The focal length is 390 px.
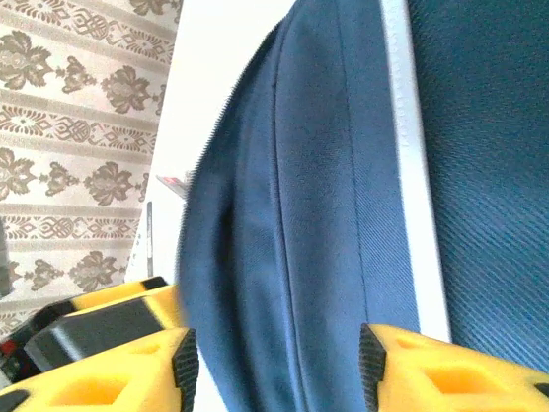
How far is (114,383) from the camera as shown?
72 millimetres

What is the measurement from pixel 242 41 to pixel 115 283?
17.02 inches

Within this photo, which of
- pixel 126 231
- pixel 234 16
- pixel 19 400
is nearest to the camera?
pixel 19 400

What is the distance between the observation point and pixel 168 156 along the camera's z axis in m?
0.503

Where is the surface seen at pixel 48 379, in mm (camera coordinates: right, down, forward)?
(-40, 30, 67)

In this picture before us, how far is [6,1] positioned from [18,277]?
13.63 inches

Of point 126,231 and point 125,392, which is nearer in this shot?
point 125,392

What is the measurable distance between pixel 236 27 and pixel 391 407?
425mm

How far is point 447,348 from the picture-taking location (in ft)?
0.250

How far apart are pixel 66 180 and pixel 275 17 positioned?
363 millimetres

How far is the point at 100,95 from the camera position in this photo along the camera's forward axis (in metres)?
0.531

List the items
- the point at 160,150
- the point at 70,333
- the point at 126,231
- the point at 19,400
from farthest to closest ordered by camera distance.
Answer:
the point at 126,231
the point at 160,150
the point at 70,333
the point at 19,400

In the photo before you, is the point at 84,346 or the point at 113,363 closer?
the point at 113,363

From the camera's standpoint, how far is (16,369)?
16.8 cm

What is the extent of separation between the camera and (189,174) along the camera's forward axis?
46.8cm

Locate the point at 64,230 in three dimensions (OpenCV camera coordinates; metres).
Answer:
(-0.301, 0.035, 0.550)

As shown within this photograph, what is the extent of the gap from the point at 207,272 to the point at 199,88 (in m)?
0.306

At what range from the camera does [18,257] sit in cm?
51.6

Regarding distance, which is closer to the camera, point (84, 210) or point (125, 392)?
point (125, 392)

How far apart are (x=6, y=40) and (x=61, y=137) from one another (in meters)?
0.128

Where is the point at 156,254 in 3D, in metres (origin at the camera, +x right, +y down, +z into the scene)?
(-0.142, 0.058, 0.463)

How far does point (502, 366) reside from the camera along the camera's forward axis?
0.069m

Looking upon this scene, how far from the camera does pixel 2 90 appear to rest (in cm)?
45.1
